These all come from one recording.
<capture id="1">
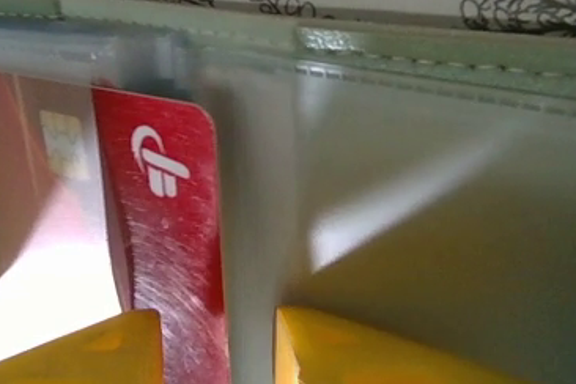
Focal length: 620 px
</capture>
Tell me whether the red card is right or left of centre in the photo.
left
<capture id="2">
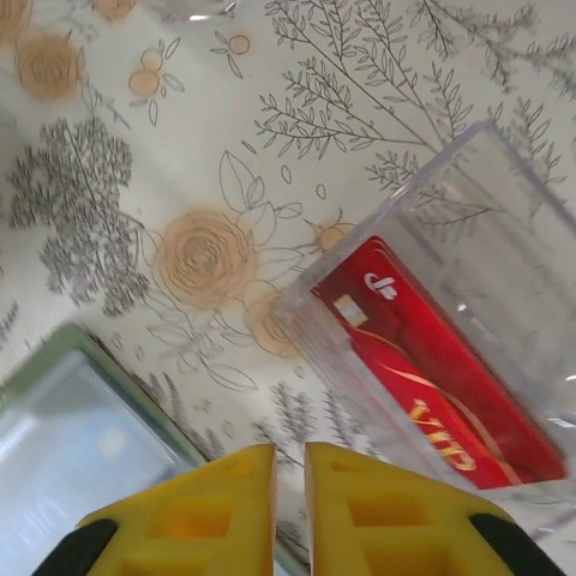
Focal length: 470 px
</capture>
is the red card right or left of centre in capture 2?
right
